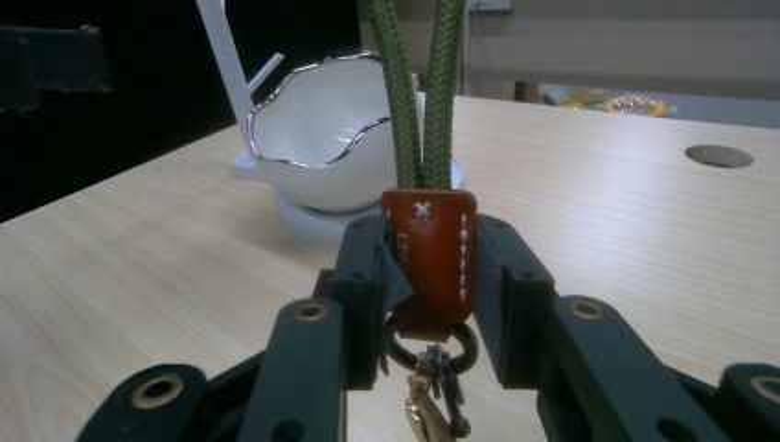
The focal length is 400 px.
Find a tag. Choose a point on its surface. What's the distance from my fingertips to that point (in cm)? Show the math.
Where the fingertips would meet: at (420, 244), depth ≈ 11.2 cm
Tag: at (431, 216), depth ≈ 8.9 cm
Forward = object depth - fingertip depth = 8.9 - 11.2 = -2.3 cm
Right of the fingertips ≈ 0.1 cm
Down from the fingertips ≈ -0.8 cm
Total distance = sqrt(forward^2 + right^2 + down^2) = sqrt((-2.3)^2 + 0.1^2 + (-0.8)^2) = 2.4 cm
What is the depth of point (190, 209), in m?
0.38
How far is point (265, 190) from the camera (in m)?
0.39
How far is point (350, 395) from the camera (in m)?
0.20
